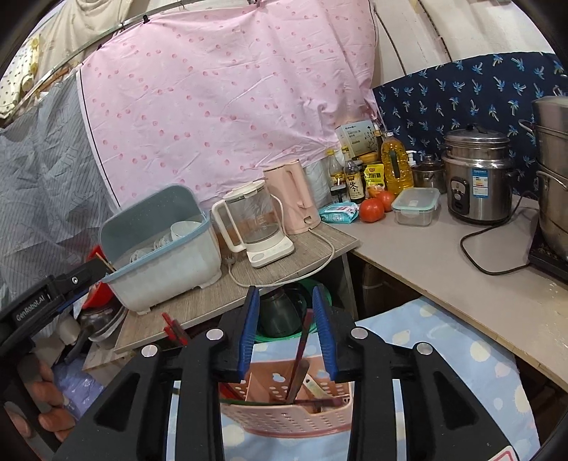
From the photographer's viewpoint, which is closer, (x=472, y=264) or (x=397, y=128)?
(x=472, y=264)

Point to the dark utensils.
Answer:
(302, 365)

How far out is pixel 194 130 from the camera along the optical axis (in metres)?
0.699

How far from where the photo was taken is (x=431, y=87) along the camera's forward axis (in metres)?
0.580

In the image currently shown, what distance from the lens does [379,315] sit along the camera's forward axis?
1.384 feet

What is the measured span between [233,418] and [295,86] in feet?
3.563

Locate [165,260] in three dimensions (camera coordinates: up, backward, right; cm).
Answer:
(-5.8, -53.7, -33.0)

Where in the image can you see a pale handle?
(316, 387)

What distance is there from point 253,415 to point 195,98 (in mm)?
919

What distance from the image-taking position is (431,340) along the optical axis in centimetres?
30.6

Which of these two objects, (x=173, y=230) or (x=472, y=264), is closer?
(x=472, y=264)

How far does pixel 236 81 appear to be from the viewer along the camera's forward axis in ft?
2.264

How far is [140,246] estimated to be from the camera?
72.7cm

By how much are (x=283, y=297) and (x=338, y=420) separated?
1.729 ft

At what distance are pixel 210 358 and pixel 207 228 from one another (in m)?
0.572

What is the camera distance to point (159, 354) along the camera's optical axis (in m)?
0.063

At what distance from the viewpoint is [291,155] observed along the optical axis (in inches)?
34.74

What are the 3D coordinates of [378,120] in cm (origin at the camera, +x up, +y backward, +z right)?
(62.8, -97.6, 49.5)
